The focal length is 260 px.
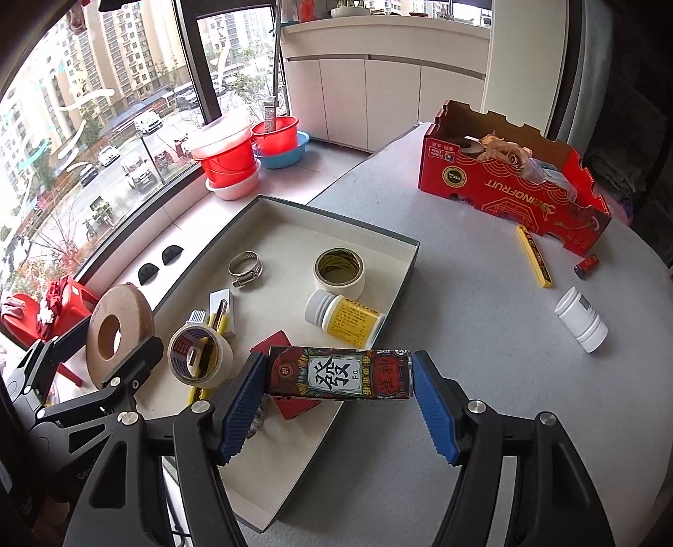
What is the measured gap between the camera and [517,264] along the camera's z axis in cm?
26.1

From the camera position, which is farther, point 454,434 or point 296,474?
point 296,474

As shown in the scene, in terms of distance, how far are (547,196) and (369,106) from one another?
3.777 ft

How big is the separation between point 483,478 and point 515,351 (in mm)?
211

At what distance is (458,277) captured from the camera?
25.7cm

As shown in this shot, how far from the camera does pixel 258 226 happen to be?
311 mm

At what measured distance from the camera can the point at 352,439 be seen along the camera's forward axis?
18.0 cm

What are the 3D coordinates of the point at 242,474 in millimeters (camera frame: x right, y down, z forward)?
(-80, 153, 161)

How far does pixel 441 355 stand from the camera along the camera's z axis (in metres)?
0.212

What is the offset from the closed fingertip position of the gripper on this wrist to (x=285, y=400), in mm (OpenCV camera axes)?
(-42, 48, 49)

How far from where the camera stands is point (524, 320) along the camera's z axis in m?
0.221

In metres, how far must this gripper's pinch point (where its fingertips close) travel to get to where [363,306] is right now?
0.079

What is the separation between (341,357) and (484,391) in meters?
0.159

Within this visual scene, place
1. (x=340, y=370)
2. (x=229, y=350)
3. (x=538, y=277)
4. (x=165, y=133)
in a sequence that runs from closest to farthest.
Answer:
(x=340, y=370) < (x=229, y=350) < (x=538, y=277) < (x=165, y=133)

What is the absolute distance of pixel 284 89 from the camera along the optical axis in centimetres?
124.8

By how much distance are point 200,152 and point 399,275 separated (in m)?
1.170

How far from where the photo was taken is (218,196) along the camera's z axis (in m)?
1.290

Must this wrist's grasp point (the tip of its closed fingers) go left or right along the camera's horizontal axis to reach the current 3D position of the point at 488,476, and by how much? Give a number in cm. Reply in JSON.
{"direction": "right", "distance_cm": 3.6}

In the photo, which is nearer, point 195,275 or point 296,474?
point 296,474

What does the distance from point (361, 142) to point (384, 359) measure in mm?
1452

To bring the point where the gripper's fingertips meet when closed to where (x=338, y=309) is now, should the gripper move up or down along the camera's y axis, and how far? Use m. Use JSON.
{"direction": "up", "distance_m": 0.020}

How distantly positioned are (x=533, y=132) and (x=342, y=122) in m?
1.161

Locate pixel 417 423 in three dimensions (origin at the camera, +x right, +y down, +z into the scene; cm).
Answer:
(6.3, 10.9, 18.2)

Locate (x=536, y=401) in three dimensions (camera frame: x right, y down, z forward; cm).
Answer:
(18.5, 10.6, 17.4)

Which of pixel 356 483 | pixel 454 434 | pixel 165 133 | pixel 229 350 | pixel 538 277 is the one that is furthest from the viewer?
pixel 165 133

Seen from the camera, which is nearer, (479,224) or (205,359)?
(205,359)

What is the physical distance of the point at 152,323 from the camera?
0.455 feet
